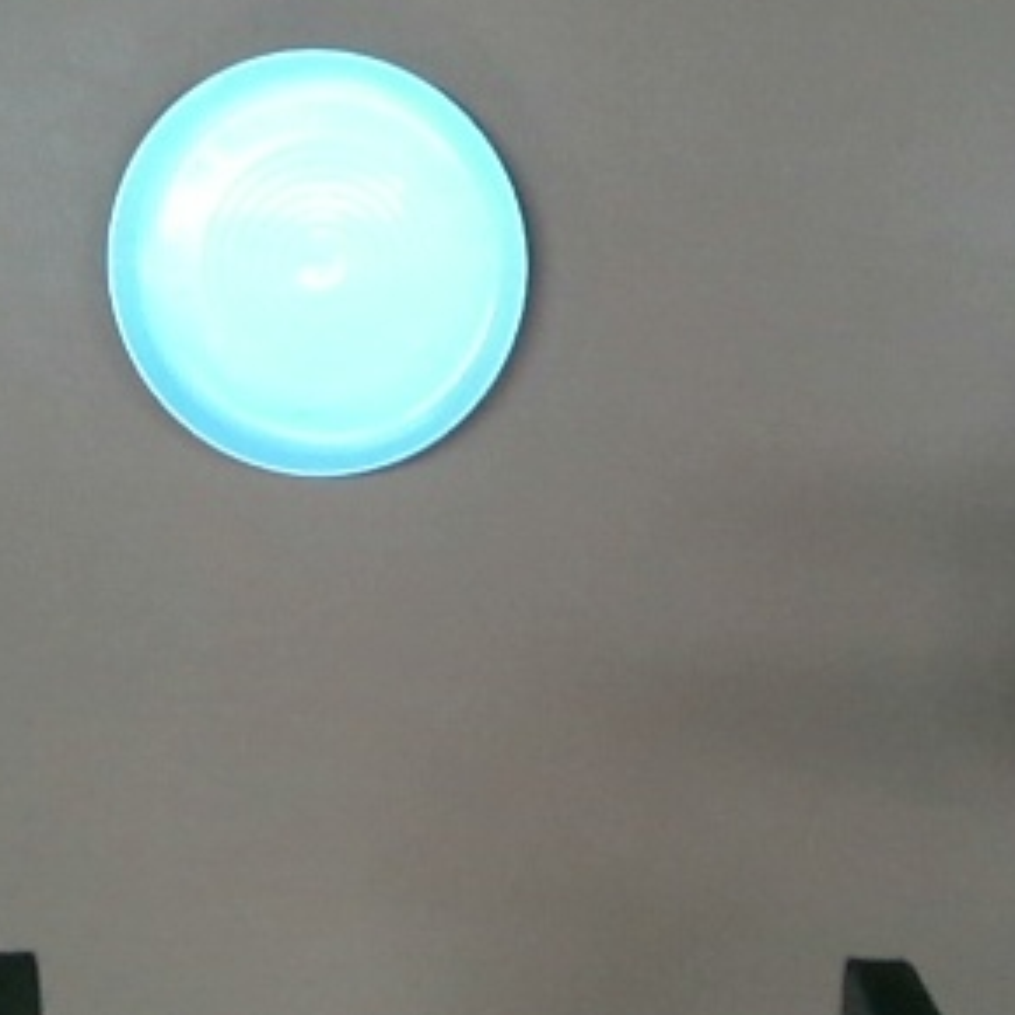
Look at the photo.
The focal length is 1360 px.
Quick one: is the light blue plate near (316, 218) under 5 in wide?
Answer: no
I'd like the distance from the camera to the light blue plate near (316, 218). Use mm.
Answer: 602
